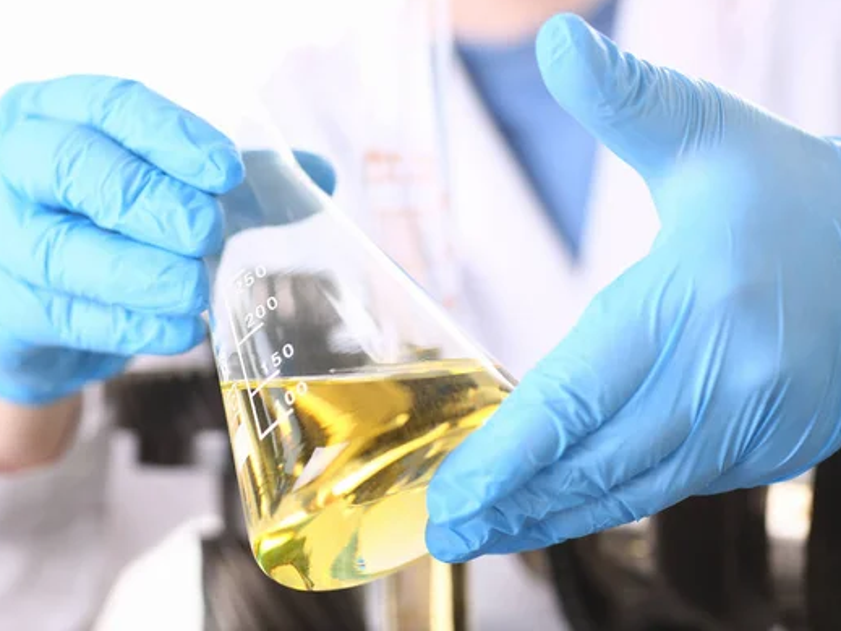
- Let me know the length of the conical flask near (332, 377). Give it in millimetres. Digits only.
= 124
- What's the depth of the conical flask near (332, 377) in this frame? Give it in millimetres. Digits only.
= 347
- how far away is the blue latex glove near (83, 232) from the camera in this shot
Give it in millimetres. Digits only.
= 414
